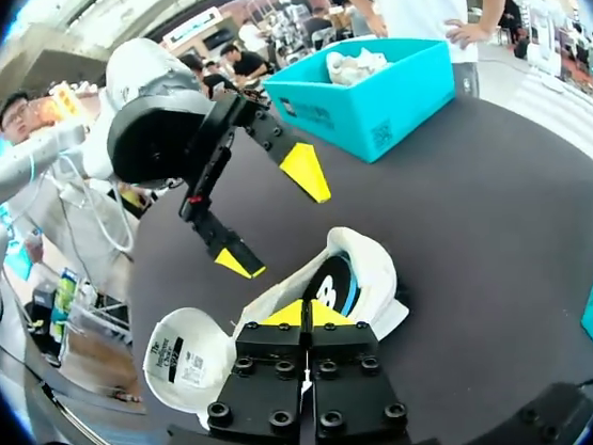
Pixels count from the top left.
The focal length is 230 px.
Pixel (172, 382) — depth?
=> 10.7 cm.
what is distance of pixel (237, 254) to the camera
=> 18.5 cm.
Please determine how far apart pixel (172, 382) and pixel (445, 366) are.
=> 23.7 cm.
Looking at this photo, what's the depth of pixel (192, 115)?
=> 14.3 cm.
